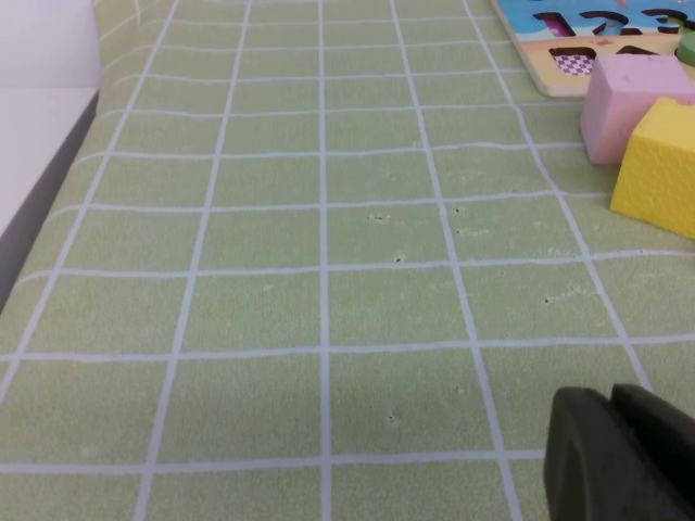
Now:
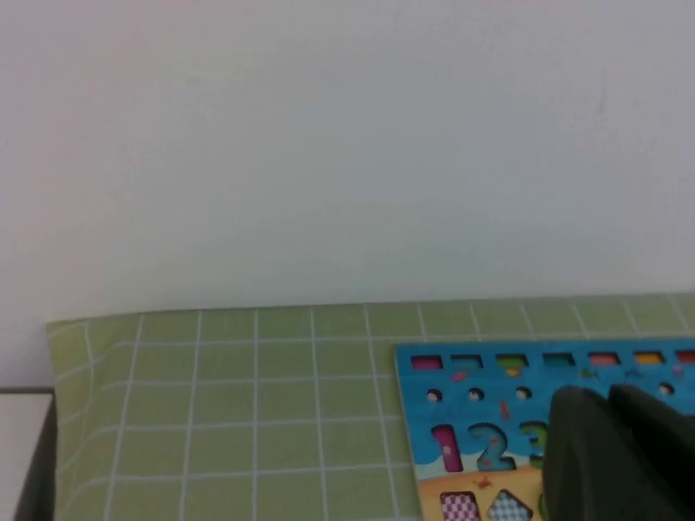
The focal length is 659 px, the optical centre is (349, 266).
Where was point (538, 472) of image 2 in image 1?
[669, 35]
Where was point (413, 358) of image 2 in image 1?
out of view
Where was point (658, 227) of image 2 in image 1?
out of view
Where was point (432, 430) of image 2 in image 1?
[535, 15]
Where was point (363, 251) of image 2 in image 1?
out of view
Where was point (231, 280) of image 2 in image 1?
out of view
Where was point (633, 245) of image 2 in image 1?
out of view
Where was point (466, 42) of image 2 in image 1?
out of view
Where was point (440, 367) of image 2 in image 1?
out of view
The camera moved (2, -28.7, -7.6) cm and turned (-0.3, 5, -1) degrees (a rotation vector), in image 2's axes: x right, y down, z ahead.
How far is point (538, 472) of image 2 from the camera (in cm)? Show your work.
Match in image 1: (669, 35)
Lens distortion: small
With the camera's turn undone = (669, 35) rotated by (0.3, -5, 1) degrees = (605, 45)
Parallax in y = 45 - 472 = -427 px
Pixels from centre = 45 - 266 = -221 px
Depth = (focal length * move down - pixels from centre * move ahead) / parallax = (659 * (-28.7) - (-221) * (-7.6)) / (-427) = (-18913.3 - 1679.6) / (-427) = -20592.9 / (-427) = 48.2 cm
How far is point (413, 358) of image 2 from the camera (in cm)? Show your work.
Match in image 1: out of view, so can't triangulate
Estimated depth ~ 56.3 cm
